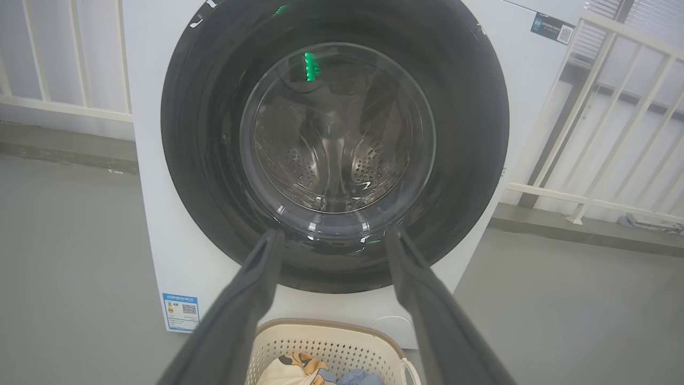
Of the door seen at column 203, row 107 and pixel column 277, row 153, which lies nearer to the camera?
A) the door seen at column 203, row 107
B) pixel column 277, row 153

A

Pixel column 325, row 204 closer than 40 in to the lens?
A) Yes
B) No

A

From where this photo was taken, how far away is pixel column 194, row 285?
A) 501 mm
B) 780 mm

A

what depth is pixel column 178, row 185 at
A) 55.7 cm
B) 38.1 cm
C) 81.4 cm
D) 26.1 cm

B

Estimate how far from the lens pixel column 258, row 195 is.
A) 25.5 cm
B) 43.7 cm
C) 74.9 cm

B

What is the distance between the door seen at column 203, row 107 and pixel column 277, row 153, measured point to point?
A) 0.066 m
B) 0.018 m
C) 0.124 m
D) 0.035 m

C

